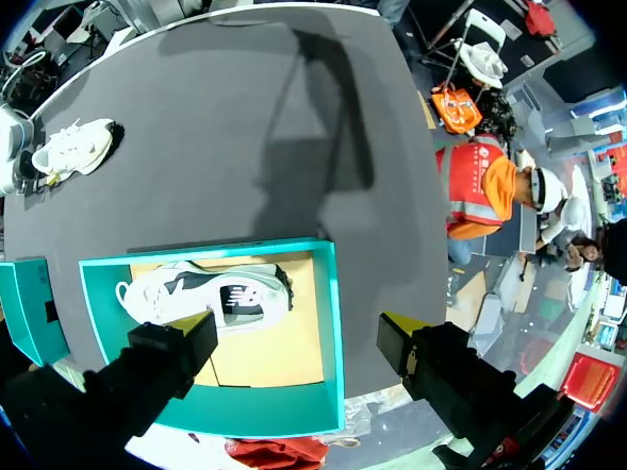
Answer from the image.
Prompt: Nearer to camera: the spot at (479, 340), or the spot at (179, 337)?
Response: the spot at (179, 337)

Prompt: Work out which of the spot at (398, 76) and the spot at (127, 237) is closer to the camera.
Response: the spot at (127, 237)

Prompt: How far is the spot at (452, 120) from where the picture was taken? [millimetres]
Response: 1224 millimetres

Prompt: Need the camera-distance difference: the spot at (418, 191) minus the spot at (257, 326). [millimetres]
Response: 124 millimetres

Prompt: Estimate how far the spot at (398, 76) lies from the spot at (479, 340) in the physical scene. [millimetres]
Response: 1901 millimetres

